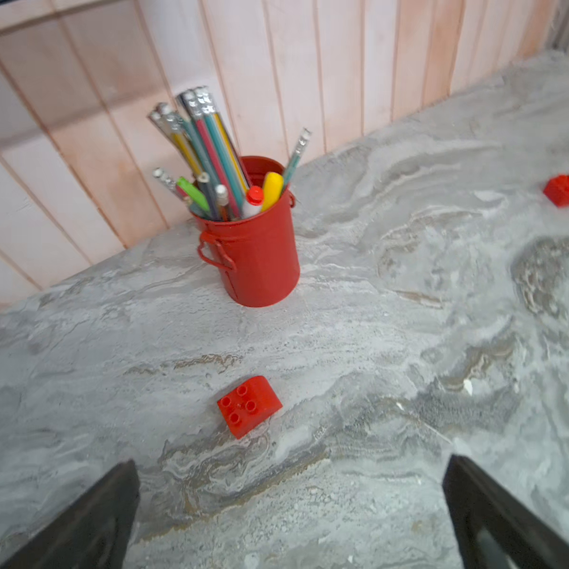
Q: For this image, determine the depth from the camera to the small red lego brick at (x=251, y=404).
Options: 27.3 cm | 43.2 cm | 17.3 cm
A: 27.3 cm
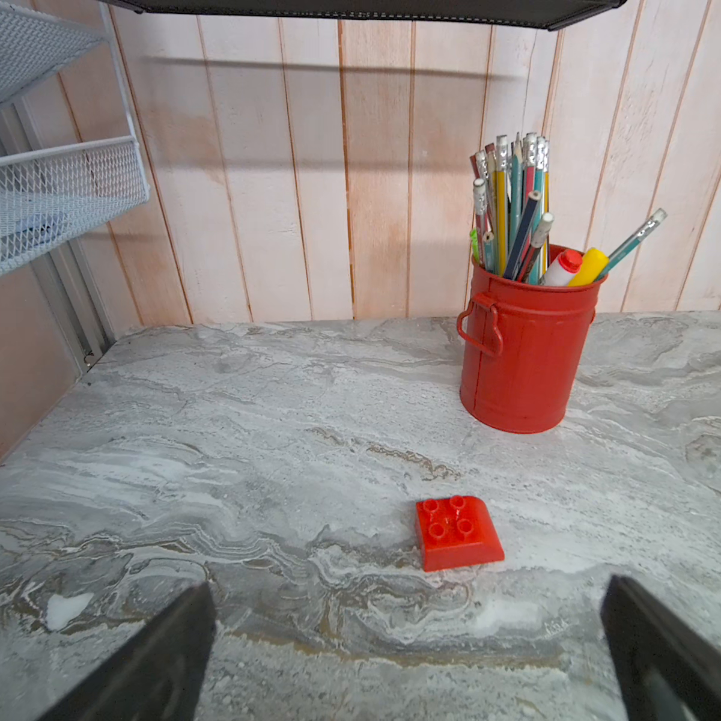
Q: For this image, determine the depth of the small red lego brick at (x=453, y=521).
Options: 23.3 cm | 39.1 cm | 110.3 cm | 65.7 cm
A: 23.3 cm
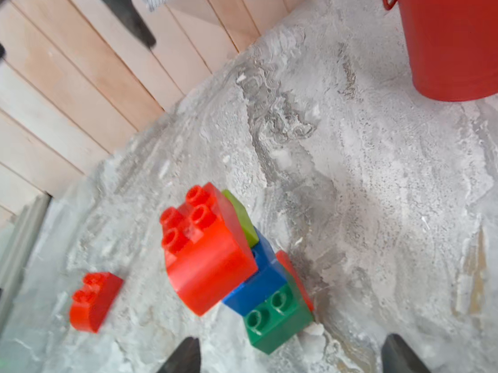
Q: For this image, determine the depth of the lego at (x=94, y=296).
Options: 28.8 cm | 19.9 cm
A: 28.8 cm
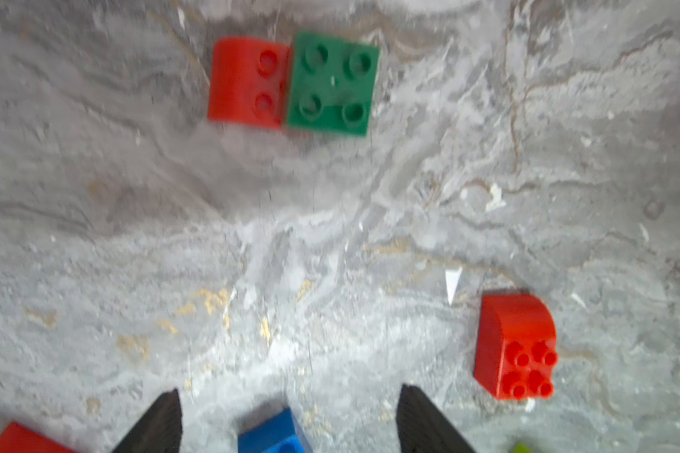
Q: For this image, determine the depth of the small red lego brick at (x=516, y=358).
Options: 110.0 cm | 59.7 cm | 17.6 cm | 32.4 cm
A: 17.6 cm
